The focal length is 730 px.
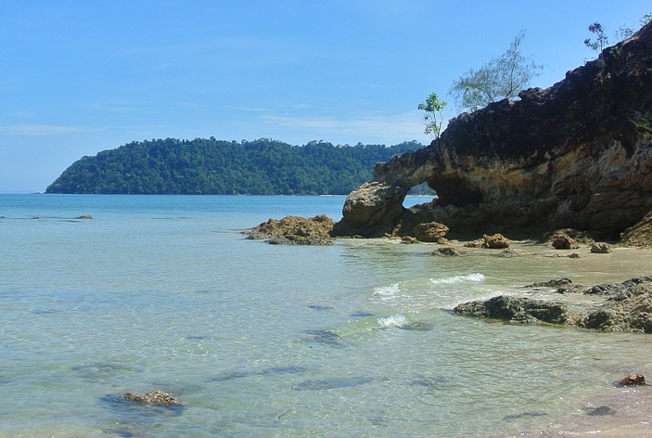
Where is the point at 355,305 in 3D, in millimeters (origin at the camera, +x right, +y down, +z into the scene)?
(607, 1752, 15024)

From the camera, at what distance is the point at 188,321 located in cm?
1337

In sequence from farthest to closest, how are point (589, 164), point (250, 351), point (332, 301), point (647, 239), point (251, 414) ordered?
1. point (589, 164)
2. point (647, 239)
3. point (332, 301)
4. point (250, 351)
5. point (251, 414)

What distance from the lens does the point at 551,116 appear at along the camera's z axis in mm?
31505

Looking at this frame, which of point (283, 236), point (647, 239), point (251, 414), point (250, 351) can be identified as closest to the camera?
point (251, 414)

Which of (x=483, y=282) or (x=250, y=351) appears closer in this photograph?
(x=250, y=351)

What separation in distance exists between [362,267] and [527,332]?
11.2 metres

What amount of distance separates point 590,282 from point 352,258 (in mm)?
10548

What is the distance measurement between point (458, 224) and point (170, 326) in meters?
23.6

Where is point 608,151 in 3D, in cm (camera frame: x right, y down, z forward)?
(1134, -272, 2913)

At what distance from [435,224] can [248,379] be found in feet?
81.1

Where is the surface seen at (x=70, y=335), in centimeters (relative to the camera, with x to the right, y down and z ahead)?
(-418, 189, 1206)

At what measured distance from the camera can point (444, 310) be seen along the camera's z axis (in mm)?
13874

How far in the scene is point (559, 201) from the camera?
30973mm

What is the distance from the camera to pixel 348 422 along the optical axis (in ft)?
24.5

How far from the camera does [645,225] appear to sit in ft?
85.2

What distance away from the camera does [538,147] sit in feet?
103

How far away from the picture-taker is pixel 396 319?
1311 centimetres

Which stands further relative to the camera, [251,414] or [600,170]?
[600,170]

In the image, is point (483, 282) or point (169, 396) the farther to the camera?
point (483, 282)

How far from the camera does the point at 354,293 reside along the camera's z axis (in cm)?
1690

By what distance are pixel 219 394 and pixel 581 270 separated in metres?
13.3

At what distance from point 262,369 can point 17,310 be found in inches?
281
